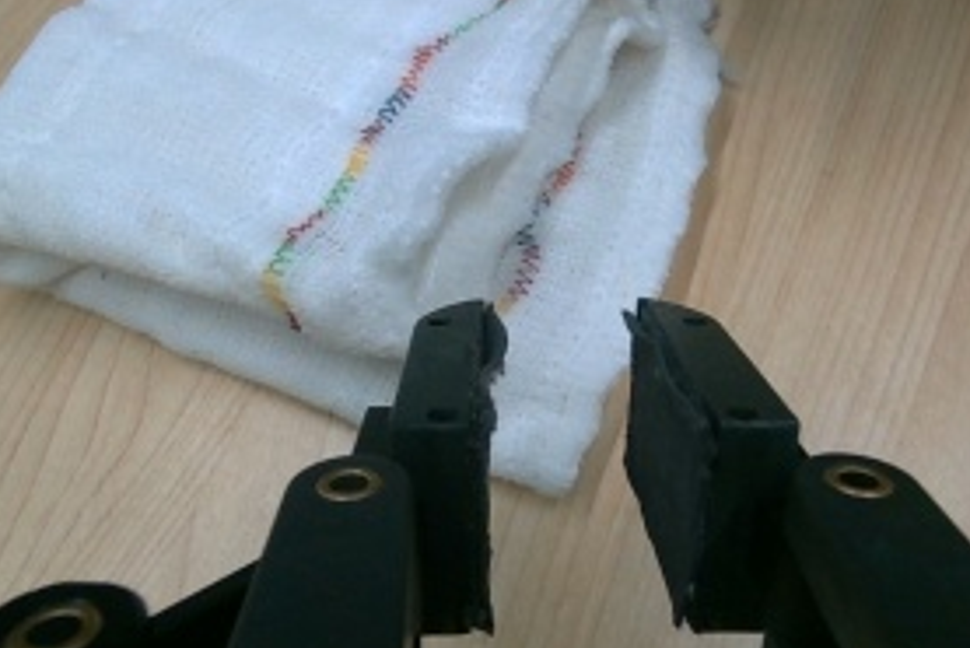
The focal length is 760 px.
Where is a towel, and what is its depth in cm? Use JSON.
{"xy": [285, 152], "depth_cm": 15.1}
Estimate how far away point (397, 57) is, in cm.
16.5
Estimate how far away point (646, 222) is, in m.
0.165
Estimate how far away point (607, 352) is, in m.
0.153
